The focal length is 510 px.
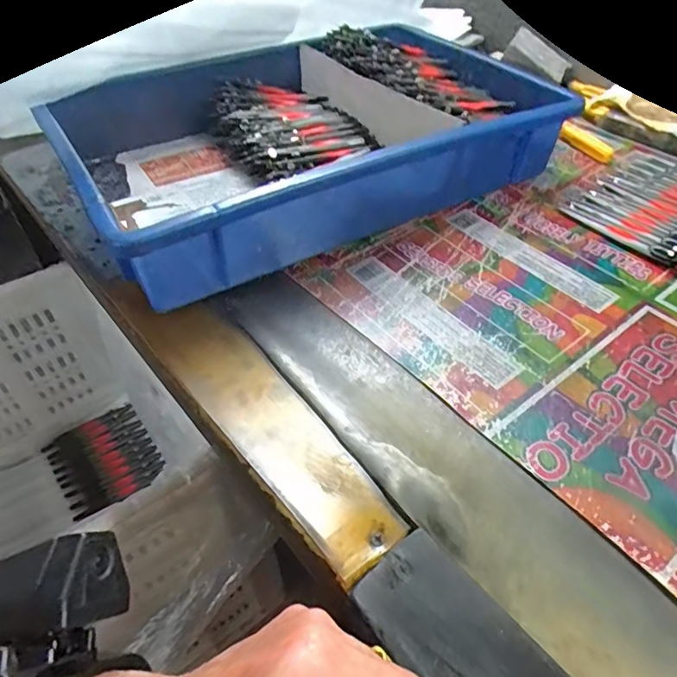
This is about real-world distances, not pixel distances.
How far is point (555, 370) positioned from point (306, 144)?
0.298 m

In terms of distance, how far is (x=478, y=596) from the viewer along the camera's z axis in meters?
0.230

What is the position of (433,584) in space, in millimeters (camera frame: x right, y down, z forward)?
(44, 113, 234)

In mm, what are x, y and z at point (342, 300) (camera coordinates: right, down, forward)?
(3, -28, 379)

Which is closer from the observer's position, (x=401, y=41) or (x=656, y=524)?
(x=656, y=524)

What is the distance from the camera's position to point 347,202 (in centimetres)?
39.0

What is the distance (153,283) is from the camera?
32.7 cm

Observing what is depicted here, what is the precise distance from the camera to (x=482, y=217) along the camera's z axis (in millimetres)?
454

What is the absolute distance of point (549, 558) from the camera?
250 mm

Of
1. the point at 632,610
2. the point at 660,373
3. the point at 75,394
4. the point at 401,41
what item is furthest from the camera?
the point at 75,394

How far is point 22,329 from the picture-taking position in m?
0.583

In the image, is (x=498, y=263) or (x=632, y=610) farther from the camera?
(x=498, y=263)

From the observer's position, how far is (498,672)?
21.2cm

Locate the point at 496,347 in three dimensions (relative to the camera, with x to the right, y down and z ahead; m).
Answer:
(0.108, 0.006, 0.347)

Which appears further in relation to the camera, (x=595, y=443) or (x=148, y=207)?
(x=148, y=207)

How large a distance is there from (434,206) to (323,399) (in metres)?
0.229

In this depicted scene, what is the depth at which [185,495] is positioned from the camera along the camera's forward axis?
16.65 inches

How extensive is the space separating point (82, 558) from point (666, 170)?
1.886ft

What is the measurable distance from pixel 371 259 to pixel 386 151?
0.269ft

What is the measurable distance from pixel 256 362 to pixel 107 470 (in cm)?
44.2

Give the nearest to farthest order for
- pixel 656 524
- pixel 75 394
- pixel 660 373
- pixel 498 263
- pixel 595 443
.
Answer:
1. pixel 656 524
2. pixel 595 443
3. pixel 660 373
4. pixel 498 263
5. pixel 75 394

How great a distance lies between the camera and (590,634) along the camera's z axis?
0.227 metres

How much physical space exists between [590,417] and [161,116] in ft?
1.544
